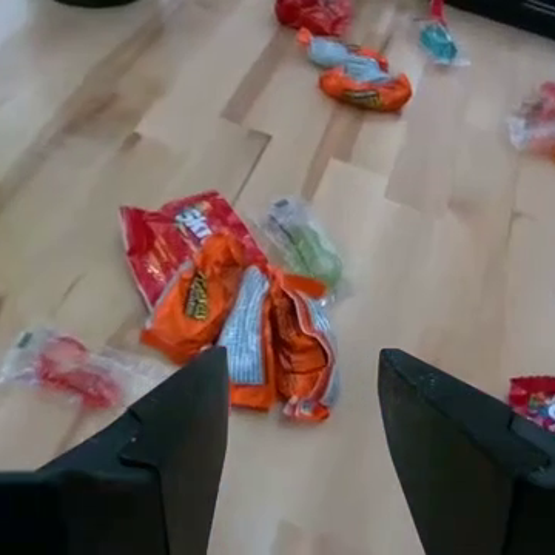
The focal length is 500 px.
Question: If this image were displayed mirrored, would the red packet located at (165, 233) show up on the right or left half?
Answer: right

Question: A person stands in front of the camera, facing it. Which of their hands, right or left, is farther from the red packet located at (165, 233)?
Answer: left

